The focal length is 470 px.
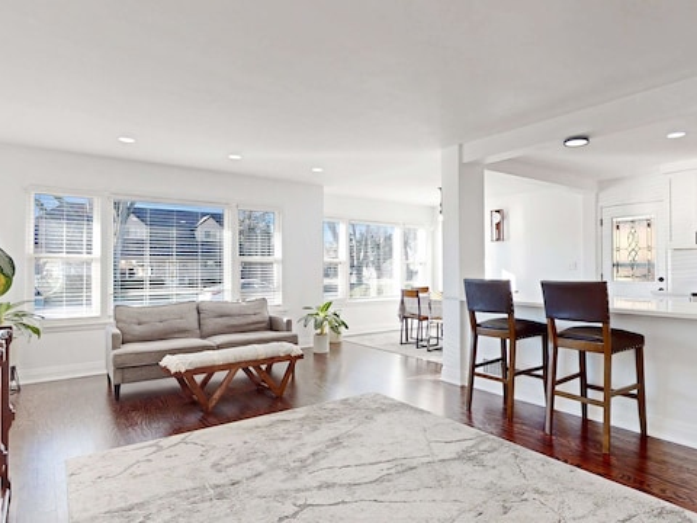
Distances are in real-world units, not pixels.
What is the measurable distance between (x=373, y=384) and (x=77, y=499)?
2.73 metres

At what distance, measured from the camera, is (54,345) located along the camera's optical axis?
513 centimetres

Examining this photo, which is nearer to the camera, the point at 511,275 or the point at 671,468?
the point at 671,468

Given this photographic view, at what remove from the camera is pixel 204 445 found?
3.08m

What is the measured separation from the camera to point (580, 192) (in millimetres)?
6461

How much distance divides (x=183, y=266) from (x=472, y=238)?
3603mm

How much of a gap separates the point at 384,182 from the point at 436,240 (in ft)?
9.34

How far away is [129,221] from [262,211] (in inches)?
66.5

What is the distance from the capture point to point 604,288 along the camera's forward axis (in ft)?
9.35

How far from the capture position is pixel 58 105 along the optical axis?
3.69 m

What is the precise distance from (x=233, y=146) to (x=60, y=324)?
8.78 feet

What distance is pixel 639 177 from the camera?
5.94 meters

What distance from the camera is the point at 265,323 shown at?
221 inches

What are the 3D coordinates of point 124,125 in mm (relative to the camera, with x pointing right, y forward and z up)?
(-1958, 4196, 1191)

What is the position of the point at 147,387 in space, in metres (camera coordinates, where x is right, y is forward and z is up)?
(-1.96, 4.69, -1.23)

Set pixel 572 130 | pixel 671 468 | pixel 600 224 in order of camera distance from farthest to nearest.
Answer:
pixel 600 224
pixel 572 130
pixel 671 468

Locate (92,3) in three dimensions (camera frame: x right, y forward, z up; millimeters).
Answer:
(-1198, 2254, 1210)

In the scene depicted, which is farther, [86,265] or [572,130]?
[86,265]

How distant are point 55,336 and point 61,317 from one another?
0.68 ft

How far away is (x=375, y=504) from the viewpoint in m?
2.25

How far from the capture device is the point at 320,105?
3.61 metres

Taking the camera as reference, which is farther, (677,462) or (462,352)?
(462,352)

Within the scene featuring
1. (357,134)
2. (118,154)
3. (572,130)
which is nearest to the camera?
(572,130)
